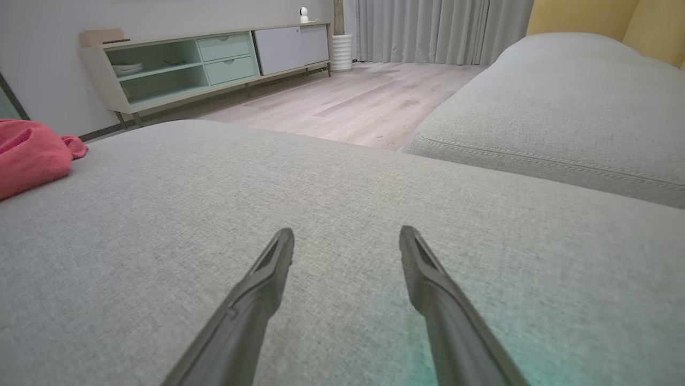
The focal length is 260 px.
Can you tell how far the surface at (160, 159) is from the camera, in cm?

27.2 cm.

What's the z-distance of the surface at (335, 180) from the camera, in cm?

20.3 cm.

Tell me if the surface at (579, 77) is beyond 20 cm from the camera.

Yes.

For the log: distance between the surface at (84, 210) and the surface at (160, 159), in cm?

9.4 cm.

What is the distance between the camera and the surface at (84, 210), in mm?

196 mm.

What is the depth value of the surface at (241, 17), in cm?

213.7 cm.

